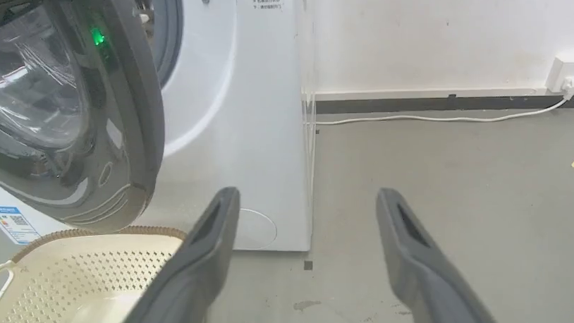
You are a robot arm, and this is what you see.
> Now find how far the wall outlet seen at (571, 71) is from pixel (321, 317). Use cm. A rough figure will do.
About 92 cm apart.
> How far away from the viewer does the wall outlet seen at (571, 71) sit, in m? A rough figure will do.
Its depth is about 0.88 m.
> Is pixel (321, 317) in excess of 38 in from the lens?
No.
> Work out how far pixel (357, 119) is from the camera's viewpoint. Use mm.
Close to 1027 mm.
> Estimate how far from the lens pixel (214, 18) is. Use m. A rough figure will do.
0.41 m, roughly.
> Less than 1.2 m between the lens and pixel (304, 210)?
Yes.
